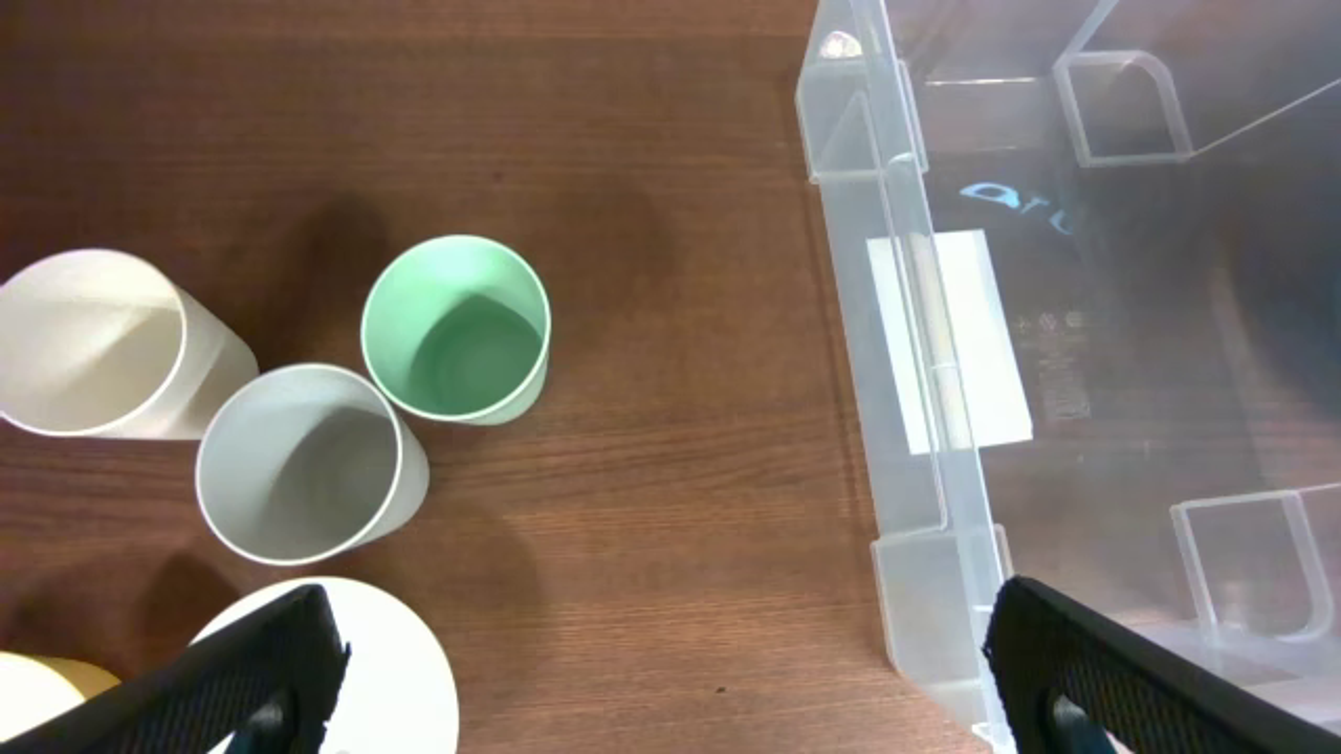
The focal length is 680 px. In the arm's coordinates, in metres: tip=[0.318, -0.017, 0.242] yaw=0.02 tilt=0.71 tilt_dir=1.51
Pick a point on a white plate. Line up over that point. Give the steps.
White plate: at (369, 671)
Spot straight below the gripper: (634, 574)
Gap right in the image ~ -0.122 m
Gap up in the image ~ -0.045 m
Image right, in the arm's axes = (cos(yaw), sin(yaw)) = (cos(0.02), sin(0.02)) = (1.000, 0.020)
Image up, in the arm's axes = (-sin(yaw), cos(yaw)) = (-0.020, 1.000)
Move = gap right * image right + gap up * image up = -0.122 * (1.000, 0.020) + (-0.045) * (-0.020, 1.000) = (-0.121, -0.047) m
Target = tip + move = (0.318, -0.017) + (-0.121, -0.047) = (0.197, -0.064) m
Length of the move = sqrt((-0.121)**2 + (-0.047)**2) = 0.130 m
Lined up before moving (within 0.02 m)? 0.130 >= 0.02, so no
